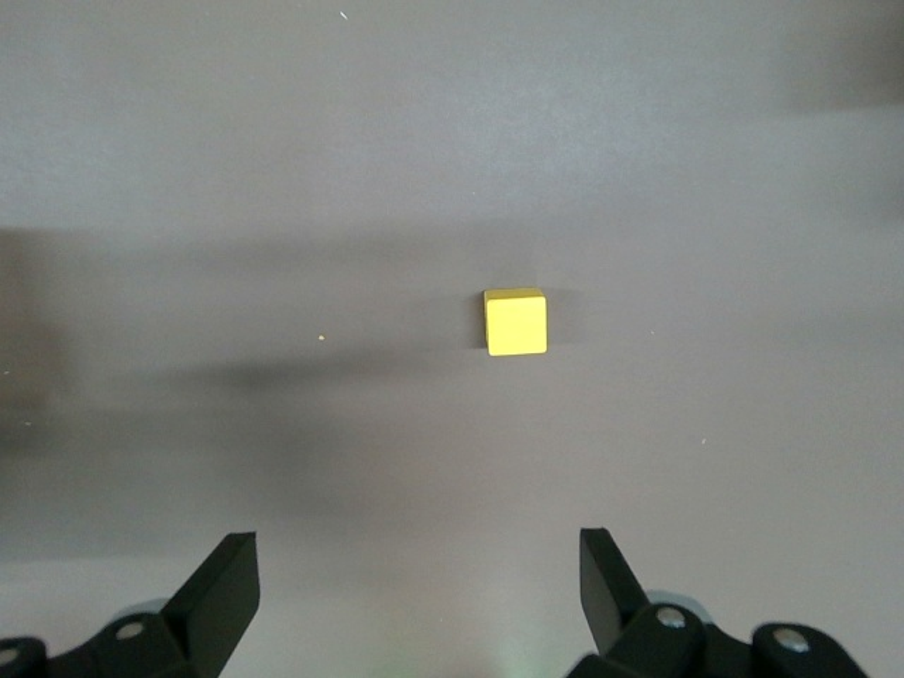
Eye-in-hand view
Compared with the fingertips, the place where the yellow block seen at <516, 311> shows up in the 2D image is higher.
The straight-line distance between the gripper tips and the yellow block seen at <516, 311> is 316 millimeters.
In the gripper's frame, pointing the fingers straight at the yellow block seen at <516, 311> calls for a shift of 65 millimeters right and 50 millimeters up.
